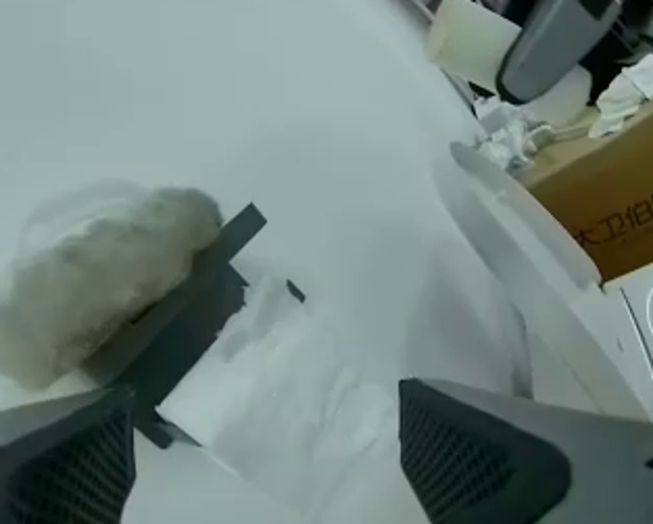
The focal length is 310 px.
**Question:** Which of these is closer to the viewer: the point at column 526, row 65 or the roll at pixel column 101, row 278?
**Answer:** roll at pixel column 101, row 278

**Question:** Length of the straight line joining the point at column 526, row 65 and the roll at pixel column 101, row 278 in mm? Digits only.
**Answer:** 224

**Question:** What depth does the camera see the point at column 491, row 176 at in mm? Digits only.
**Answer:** 528

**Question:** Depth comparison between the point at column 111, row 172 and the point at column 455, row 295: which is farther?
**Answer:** point at column 455, row 295

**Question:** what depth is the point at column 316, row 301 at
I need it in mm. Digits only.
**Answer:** 348

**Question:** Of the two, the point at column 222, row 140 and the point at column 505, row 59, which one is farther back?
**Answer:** point at column 222, row 140

